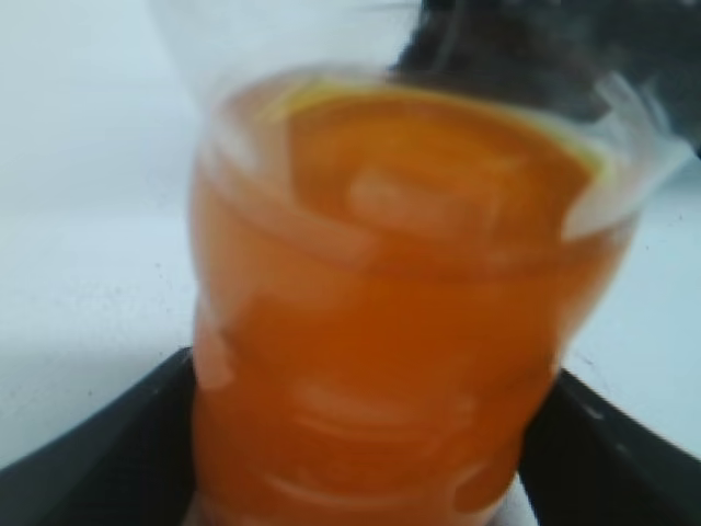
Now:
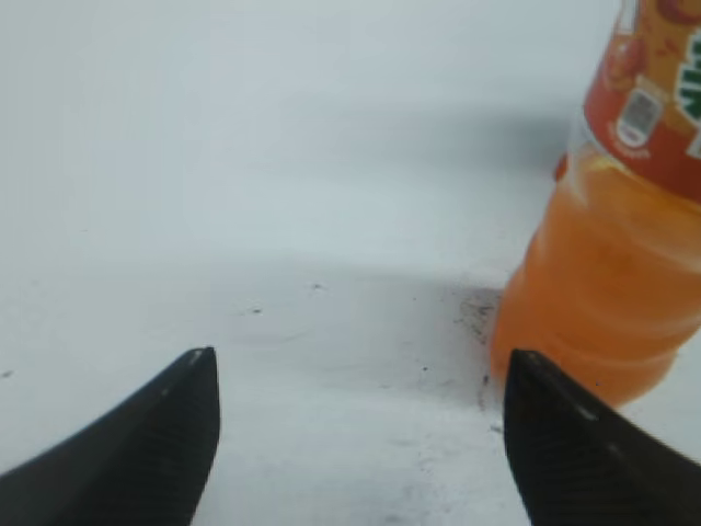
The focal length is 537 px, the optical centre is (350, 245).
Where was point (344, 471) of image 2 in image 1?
out of view
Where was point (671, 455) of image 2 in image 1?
on the gripper
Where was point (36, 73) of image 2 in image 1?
out of view
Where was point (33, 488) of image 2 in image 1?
on the gripper
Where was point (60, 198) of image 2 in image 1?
out of view
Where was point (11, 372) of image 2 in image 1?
out of view
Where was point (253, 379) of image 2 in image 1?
out of view
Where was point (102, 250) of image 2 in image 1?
out of view
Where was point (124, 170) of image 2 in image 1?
out of view
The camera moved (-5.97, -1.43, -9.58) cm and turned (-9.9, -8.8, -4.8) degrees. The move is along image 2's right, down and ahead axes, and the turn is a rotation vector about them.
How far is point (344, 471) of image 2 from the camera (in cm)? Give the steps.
In image 1: out of view, so can't triangulate
Depth by eye ~ 21.5 cm
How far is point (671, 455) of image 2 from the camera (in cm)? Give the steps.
In image 1: it moves with the camera, so can't triangulate
Depth by eye ~ 7.5 cm
